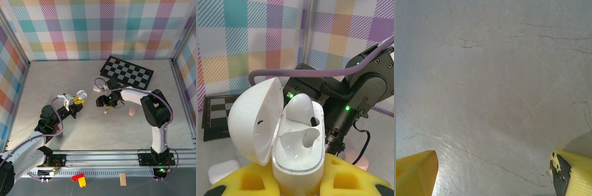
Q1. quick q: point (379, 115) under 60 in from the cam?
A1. Yep.

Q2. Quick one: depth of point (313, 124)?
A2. 3.1 in.

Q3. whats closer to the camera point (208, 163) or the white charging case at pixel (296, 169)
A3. The white charging case at pixel (296, 169).

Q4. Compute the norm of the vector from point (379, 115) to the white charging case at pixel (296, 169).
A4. 27.2 in.

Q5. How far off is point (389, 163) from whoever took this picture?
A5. 17.1 in.

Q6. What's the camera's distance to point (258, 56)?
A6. 28.3 in.

